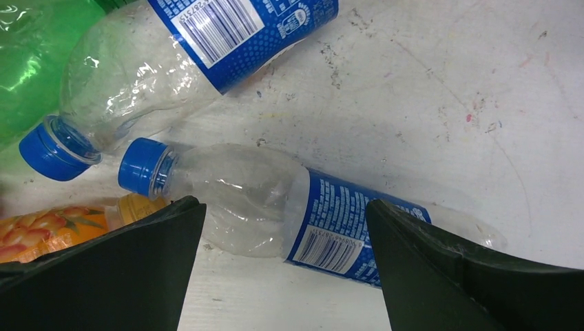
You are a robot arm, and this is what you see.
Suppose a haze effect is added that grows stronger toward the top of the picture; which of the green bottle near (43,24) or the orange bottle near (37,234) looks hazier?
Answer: the green bottle
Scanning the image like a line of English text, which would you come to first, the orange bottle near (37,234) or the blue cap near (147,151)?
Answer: the orange bottle
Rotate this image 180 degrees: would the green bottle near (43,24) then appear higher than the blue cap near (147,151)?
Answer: no
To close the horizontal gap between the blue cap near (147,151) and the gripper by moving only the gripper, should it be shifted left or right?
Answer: left
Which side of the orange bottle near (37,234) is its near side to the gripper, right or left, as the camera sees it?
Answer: right
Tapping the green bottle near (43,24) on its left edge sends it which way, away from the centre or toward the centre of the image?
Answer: toward the centre
